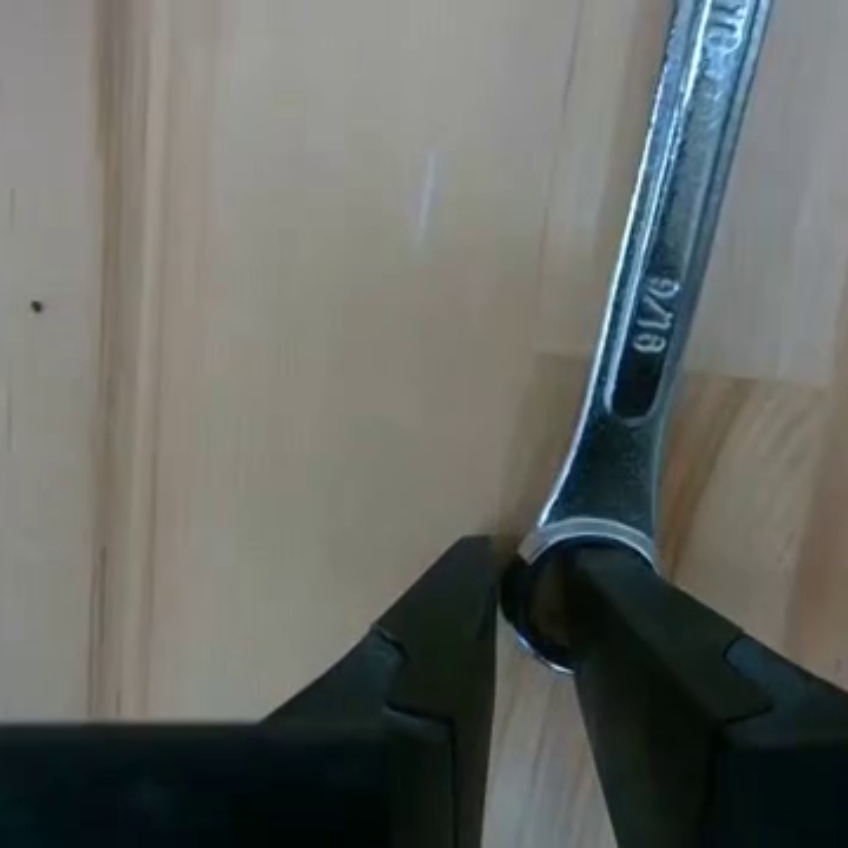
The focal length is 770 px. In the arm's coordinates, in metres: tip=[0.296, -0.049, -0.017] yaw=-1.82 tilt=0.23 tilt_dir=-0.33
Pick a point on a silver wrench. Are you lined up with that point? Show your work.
Silver wrench: pixel (651, 330)
Where the gripper would land: (534, 564)
Offset right in the picture: about 0.013 m
Offset up in the picture: about 0.032 m
Picture right, in the arm's axes = (cos(yaw), sin(yaw)) = (cos(-1.82), sin(-1.82)) = (-0.247, -0.969)
Picture up, in the arm's axes = (-sin(yaw), cos(yaw)) = (0.969, -0.247)
Move = offset right * picture right + offset up * picture up = 0.013 * (-0.247, -0.969) + 0.032 * (0.969, -0.247) = (0.028, -0.021) m
New position = tip + move = (0.296, -0.049) + (0.028, -0.021) = (0.324, -0.070) m
Distance to move = sqrt(0.028^2 + (-0.021)^2) = 0.035 m
Lined up (within 0.02 m)? 0.035 >= 0.02, so no
